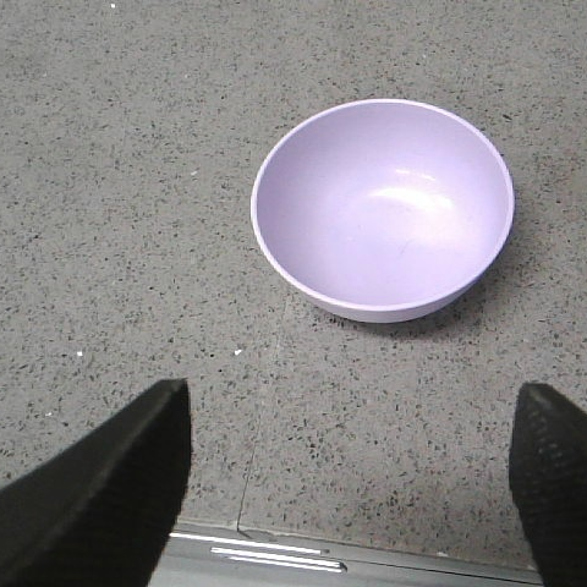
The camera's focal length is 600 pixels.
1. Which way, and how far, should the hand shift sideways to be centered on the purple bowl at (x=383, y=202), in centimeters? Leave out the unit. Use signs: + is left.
-2.1
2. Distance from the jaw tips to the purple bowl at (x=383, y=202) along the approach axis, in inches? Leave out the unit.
9.9
